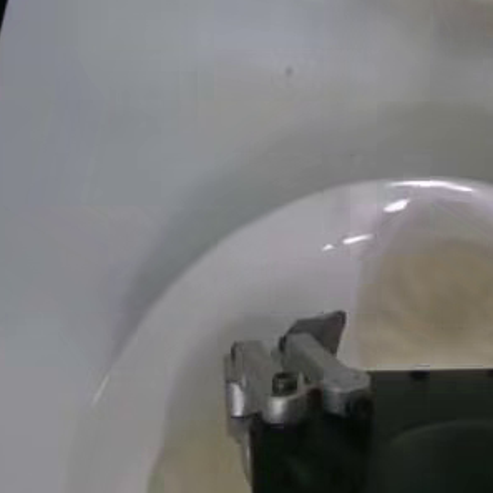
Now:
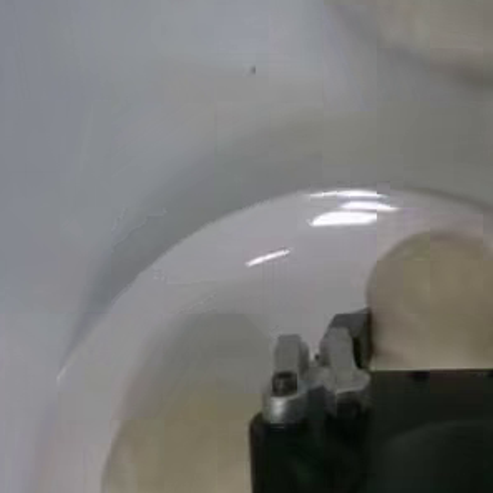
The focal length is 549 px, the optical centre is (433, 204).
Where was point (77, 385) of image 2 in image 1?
[112, 404]
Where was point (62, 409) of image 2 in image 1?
[98, 430]
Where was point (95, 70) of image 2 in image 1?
[120, 73]
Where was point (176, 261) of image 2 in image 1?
[211, 267]
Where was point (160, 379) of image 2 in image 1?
[198, 395]
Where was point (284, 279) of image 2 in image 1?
[325, 283]
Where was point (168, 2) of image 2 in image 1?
out of view
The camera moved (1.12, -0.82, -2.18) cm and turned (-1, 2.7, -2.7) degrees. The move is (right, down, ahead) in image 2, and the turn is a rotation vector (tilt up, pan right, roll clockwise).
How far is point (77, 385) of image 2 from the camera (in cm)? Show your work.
In image 1: (112, 404)
Lens distortion: too large to triangulate
Depth: about 25.9 cm
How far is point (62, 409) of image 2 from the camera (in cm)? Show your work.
In image 1: (98, 430)
Lens distortion: too large to triangulate
Depth: about 25.7 cm
